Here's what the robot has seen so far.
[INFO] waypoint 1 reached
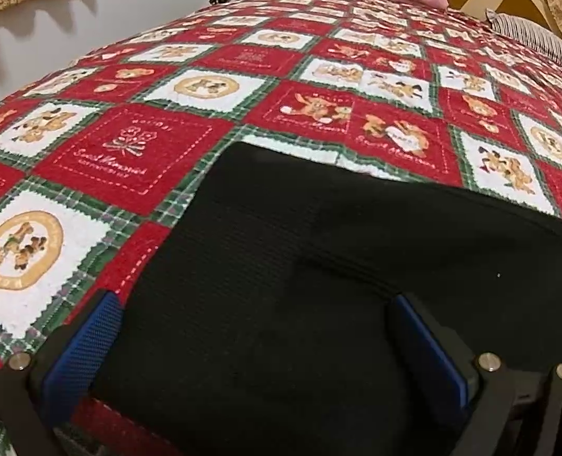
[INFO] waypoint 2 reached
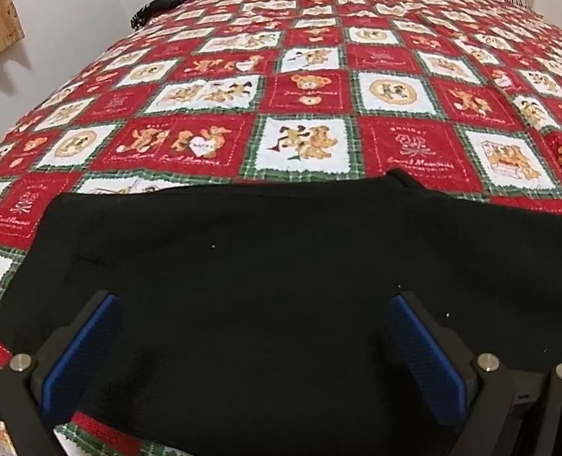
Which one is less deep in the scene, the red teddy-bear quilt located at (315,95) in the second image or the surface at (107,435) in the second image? the surface at (107,435) in the second image
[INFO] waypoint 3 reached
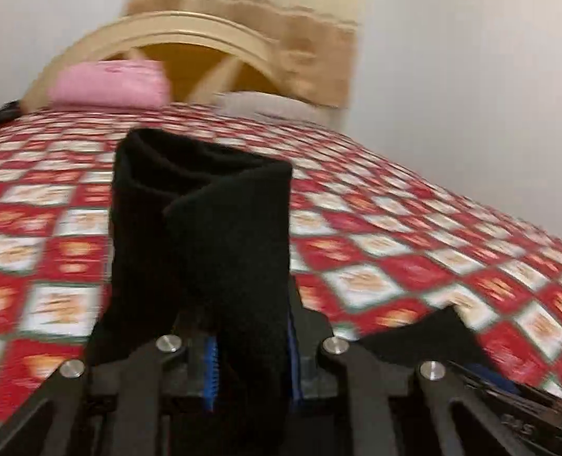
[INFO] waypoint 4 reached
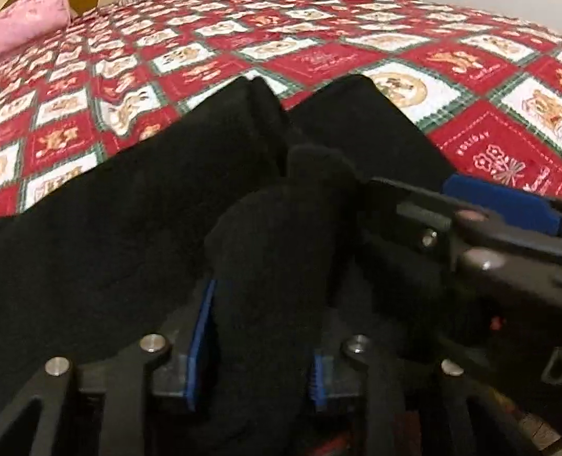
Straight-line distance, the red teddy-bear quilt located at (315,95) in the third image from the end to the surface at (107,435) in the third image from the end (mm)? 326 mm
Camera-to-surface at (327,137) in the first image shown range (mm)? 198 mm
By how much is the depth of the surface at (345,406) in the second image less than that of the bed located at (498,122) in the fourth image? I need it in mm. 53 mm
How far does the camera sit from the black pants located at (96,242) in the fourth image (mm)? 115 mm
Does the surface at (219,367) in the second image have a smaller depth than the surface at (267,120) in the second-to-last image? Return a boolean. true
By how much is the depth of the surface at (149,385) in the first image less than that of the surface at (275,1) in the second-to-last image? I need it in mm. 1491 mm
